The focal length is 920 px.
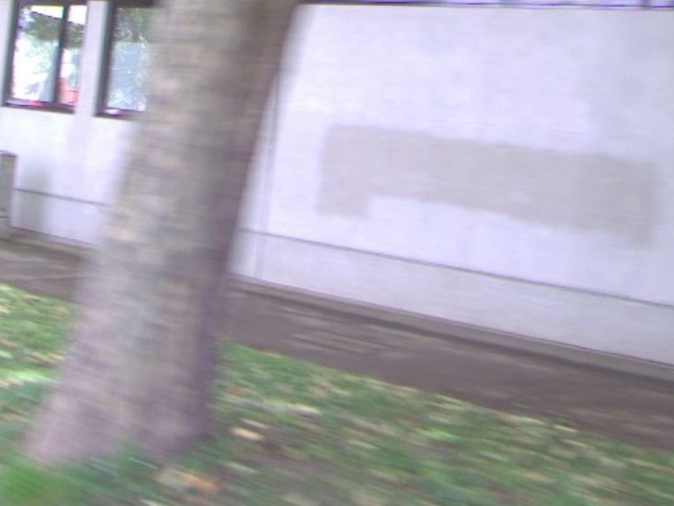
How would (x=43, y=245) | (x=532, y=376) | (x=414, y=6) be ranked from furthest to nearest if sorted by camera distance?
(x=43, y=245) → (x=414, y=6) → (x=532, y=376)

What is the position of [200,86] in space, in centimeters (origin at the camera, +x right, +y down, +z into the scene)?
(-49, -57, 326)

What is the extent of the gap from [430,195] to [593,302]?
2015 millimetres

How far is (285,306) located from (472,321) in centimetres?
196

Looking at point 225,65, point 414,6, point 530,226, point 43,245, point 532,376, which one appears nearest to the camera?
point 225,65

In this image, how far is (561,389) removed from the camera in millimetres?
7205

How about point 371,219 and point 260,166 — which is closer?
point 260,166

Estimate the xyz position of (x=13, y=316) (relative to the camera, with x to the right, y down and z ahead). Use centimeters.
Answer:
(-235, 44, 673)

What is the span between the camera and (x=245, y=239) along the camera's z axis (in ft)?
11.2

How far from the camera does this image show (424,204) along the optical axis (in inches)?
387

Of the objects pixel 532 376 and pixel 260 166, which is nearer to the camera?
pixel 260 166

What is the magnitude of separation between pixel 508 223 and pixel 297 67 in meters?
6.16

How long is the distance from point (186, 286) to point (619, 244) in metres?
6.34

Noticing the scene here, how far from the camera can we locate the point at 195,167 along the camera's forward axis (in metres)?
3.27

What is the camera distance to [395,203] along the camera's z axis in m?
10.0

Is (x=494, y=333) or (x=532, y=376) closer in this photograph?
(x=532, y=376)

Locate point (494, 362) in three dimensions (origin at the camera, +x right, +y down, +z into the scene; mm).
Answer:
(1354, 898, 7948)

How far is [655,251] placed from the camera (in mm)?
8583

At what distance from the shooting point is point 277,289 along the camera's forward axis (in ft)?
34.8

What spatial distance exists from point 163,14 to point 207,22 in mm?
180

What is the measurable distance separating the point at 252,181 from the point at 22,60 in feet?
36.7

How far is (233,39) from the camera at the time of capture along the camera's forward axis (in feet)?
10.6

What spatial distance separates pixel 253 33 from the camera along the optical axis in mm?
3258
